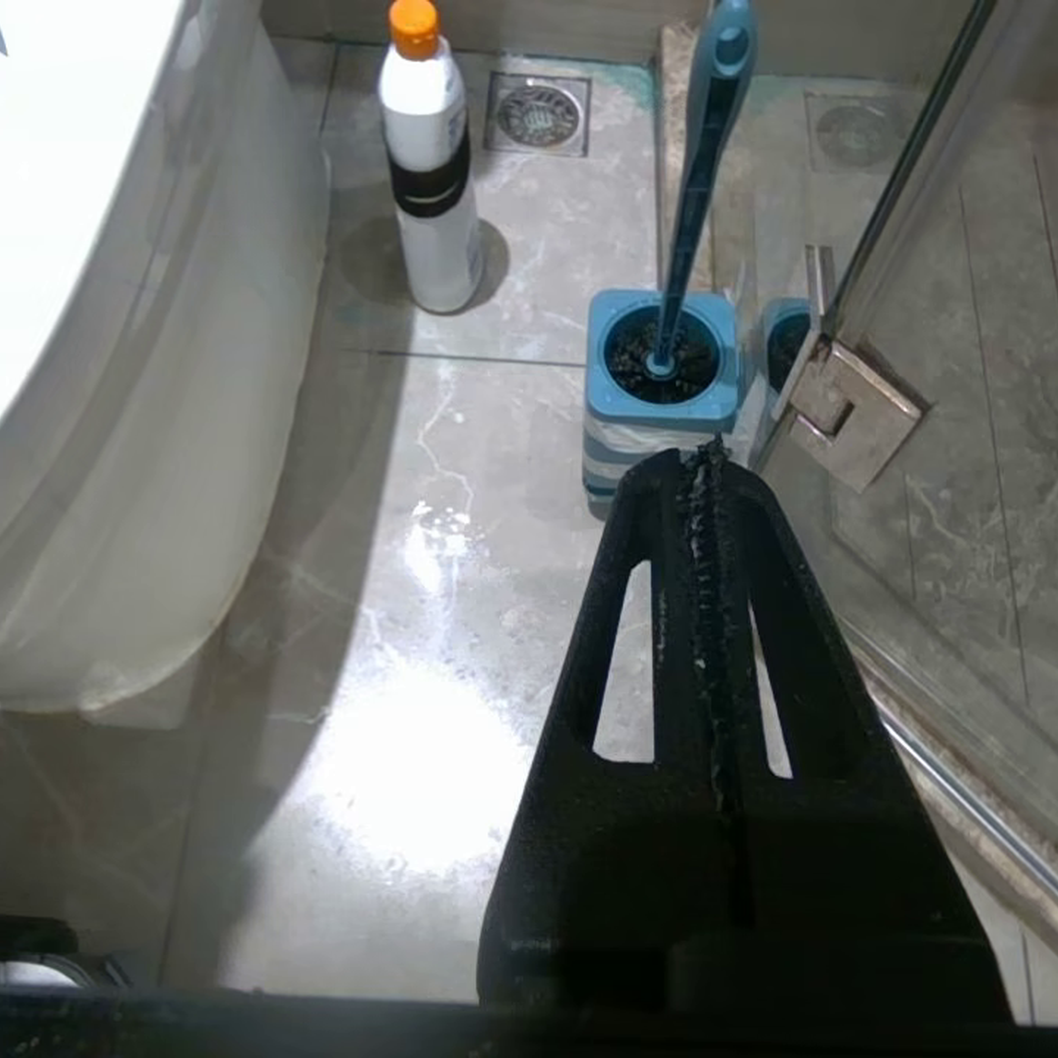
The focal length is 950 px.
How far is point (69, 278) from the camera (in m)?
0.364
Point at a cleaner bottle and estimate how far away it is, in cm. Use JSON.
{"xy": [420, 78], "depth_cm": 63.5}
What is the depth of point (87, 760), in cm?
68.4
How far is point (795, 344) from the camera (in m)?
0.509
